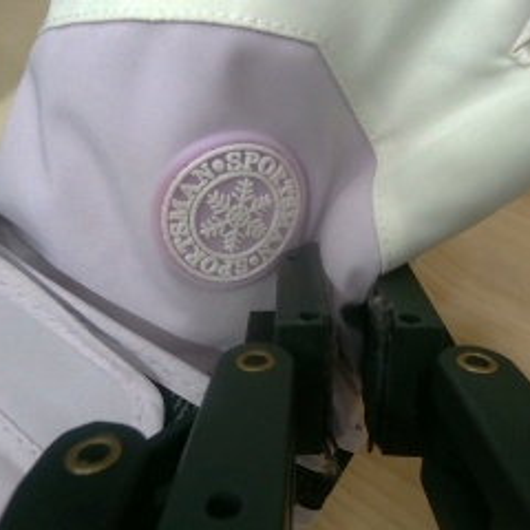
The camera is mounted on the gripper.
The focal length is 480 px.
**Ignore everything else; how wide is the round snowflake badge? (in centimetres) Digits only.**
2.6

